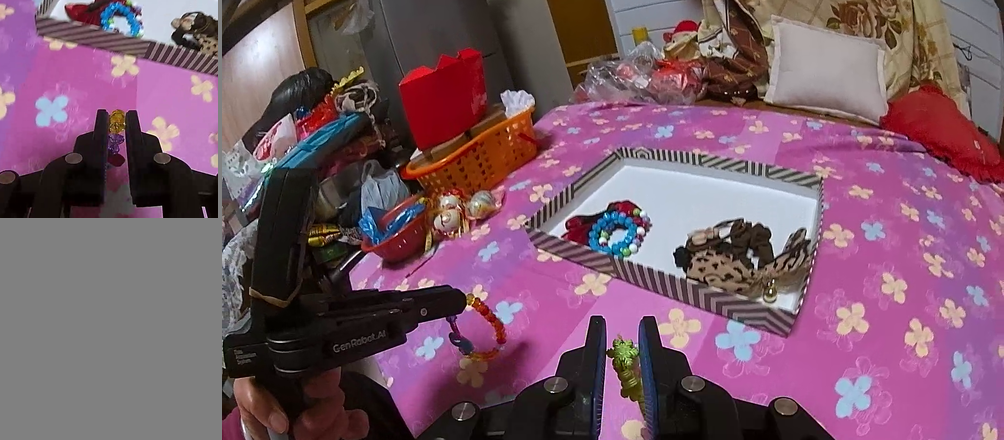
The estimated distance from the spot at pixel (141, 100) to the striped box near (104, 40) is 8.6 cm.
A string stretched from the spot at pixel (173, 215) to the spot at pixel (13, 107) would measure 20.6 cm.
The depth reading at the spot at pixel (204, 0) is 36.9 cm.
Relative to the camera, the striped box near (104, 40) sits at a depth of 25.4 cm.
